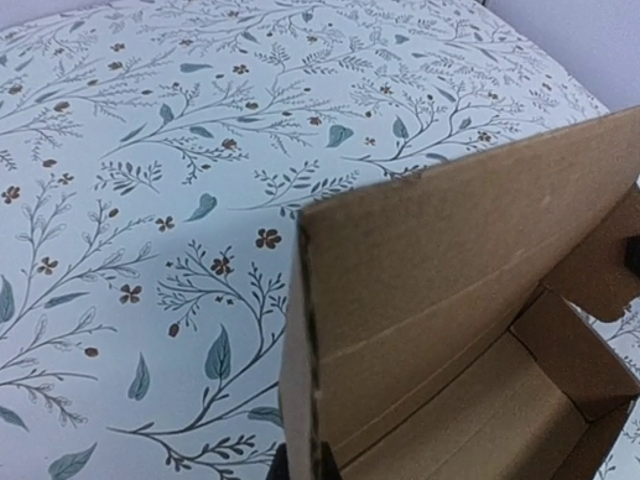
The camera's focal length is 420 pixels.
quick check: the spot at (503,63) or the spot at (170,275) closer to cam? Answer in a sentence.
Looking at the spot at (503,63) and the spot at (170,275), the camera sits closer to the spot at (170,275).
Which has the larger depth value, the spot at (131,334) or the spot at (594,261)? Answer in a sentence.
Comparing the spot at (131,334) with the spot at (594,261), the object at greater depth is the spot at (131,334).
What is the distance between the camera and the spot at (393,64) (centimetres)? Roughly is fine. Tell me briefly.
The spot at (393,64) sits 43 centimeters from the camera.
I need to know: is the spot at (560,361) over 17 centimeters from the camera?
Yes
